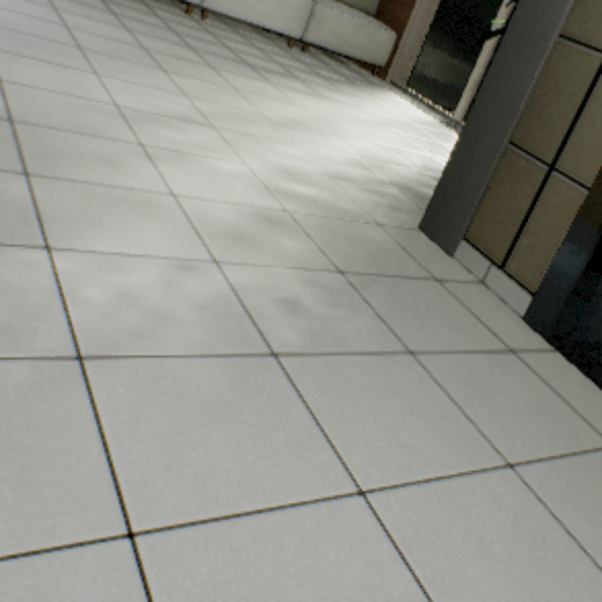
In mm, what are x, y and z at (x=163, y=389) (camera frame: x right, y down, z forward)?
(-300, 191, 1611)

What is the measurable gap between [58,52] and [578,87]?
9.33 ft

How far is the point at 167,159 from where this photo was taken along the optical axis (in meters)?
2.91

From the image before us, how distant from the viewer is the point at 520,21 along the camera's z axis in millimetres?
2715

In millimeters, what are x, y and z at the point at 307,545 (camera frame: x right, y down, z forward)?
(25, 463, 1347)

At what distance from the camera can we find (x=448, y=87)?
7207 millimetres

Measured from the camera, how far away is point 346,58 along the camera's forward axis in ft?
27.9

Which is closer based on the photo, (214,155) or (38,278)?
(38,278)

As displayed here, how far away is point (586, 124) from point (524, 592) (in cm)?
182

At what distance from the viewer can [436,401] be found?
76.1 inches

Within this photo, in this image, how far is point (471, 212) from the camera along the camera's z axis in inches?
116

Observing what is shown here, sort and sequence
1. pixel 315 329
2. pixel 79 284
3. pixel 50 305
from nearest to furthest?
1. pixel 50 305
2. pixel 79 284
3. pixel 315 329

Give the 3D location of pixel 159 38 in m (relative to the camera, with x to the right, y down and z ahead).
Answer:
(-1.08, -2.08, 5.17)

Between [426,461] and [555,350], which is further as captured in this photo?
[555,350]

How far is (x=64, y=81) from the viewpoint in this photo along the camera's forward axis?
3.37 metres

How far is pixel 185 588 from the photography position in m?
1.20

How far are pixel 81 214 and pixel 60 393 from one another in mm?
877

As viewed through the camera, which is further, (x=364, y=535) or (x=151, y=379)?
(x=151, y=379)

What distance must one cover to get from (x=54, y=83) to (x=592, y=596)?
310cm

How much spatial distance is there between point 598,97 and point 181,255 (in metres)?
1.70

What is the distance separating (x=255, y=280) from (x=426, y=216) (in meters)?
1.31

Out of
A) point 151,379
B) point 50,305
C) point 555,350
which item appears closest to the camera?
point 151,379

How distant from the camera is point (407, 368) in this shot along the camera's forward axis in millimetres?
2040
